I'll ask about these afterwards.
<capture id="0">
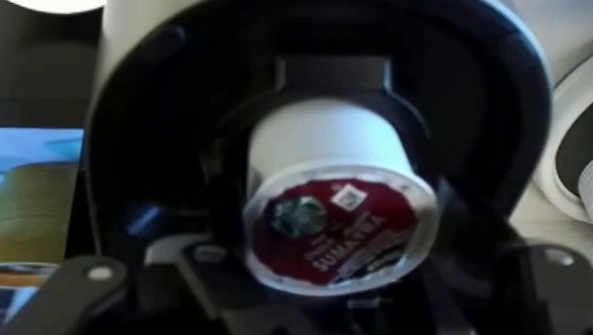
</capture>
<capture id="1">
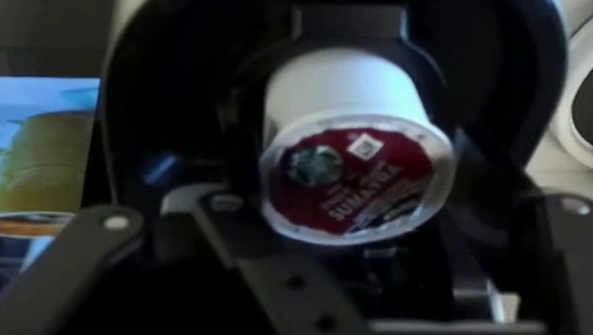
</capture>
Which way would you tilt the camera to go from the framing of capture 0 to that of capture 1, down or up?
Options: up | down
down
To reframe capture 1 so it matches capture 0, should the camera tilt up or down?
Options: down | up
up
